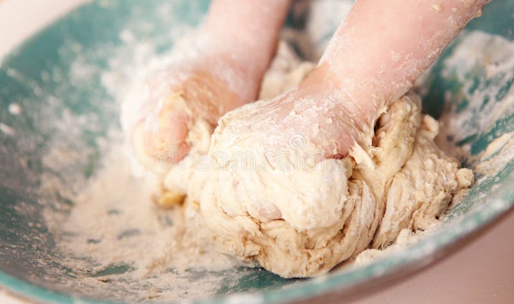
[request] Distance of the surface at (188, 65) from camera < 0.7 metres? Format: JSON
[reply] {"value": true}
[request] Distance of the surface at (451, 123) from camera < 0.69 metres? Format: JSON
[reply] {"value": true}
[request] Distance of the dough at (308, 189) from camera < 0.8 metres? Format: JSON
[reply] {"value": true}
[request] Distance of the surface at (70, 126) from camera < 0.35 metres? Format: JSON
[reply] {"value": false}
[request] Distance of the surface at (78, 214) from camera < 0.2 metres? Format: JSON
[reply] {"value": false}
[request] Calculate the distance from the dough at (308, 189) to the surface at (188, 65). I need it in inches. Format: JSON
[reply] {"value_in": 5.9}
